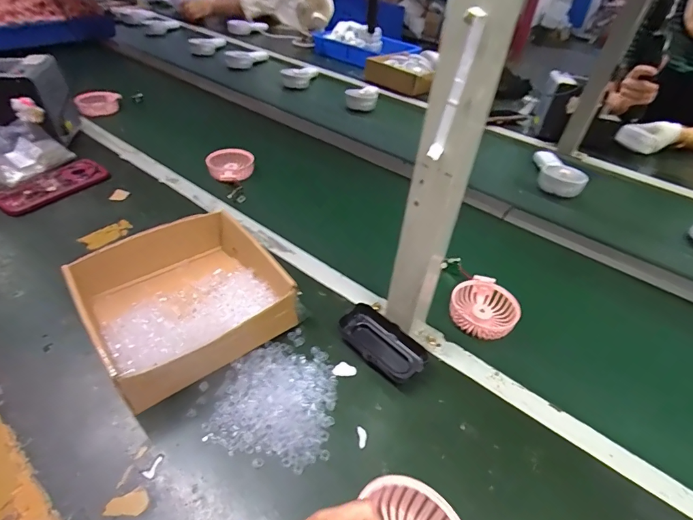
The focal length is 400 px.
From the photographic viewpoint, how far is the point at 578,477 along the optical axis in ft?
1.253

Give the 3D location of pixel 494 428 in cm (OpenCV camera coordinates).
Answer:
(15.3, 17.4, 41.5)

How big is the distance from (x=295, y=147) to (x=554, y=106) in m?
0.803

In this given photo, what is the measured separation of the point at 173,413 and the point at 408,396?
249 mm

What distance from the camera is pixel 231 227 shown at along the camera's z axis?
0.583m

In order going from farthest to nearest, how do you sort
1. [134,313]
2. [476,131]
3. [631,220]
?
[631,220], [134,313], [476,131]

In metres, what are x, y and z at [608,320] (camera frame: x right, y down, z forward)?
(0.469, 0.108, 0.716)

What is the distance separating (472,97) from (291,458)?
0.360 metres

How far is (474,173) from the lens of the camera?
0.859m

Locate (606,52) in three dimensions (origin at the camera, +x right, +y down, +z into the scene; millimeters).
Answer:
(560, -446, 863)

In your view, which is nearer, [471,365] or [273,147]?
[471,365]

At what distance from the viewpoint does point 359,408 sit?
42.5cm

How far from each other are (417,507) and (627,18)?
100.6 cm

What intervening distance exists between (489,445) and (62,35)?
1.603 meters

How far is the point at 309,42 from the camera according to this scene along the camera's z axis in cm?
156.8

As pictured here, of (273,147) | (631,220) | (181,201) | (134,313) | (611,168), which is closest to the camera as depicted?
(134,313)

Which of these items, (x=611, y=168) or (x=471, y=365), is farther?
(x=611, y=168)

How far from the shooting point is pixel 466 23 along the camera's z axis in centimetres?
29.4

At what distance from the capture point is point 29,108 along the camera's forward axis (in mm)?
710

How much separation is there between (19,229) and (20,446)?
1.298ft

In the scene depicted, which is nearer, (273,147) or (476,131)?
(476,131)

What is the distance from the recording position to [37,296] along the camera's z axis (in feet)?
1.719

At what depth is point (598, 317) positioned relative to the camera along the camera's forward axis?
2.366ft
